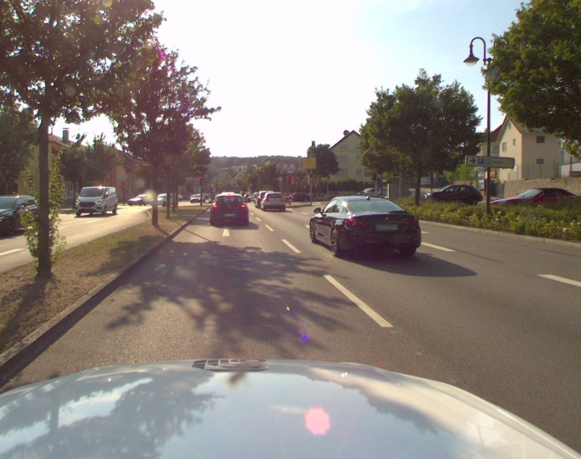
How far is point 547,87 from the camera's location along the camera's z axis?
15.8 meters

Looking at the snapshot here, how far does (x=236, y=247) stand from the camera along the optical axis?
12355mm

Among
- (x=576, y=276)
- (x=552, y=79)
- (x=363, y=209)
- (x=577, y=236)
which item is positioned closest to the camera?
(x=576, y=276)

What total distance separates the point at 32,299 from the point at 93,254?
4.40 metres

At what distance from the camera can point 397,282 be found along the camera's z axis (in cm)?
785

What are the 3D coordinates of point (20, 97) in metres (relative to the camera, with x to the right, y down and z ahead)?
(-4.40, -2.11, 6.57)

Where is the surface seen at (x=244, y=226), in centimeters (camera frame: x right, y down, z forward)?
(-215, -17, 1974)

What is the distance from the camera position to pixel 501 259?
409 inches

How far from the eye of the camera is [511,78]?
604 inches

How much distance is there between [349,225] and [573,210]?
382 inches

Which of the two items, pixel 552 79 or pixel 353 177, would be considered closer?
pixel 552 79

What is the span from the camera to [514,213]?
52.3 ft

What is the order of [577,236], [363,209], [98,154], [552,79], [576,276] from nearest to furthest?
[576,276] → [363,209] → [577,236] → [552,79] → [98,154]

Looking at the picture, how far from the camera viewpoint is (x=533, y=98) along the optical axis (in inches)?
578

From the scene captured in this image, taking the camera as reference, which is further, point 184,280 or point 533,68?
point 533,68

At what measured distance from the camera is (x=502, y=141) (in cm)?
7391

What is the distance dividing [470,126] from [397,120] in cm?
358

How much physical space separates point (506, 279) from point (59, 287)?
7198 millimetres

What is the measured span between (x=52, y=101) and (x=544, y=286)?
822 centimetres

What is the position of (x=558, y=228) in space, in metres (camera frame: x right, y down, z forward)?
(8.04, -0.13, 15.35)

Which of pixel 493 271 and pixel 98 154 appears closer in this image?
pixel 493 271

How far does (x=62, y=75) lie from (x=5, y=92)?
1.62 metres

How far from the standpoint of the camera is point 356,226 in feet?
32.2
